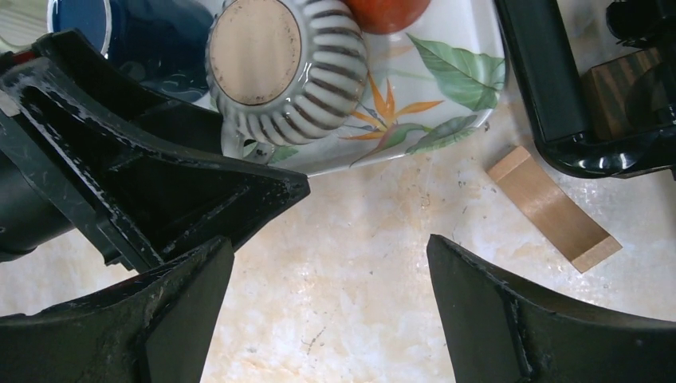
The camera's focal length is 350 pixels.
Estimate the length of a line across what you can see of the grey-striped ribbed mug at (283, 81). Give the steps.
Physical span: about 9.3 cm
Edge pixels: (208, 81), (365, 81)
Span in the image = 365 - 208 = 157 px
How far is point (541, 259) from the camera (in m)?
0.217
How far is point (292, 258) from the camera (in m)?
0.288
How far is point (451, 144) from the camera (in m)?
0.215
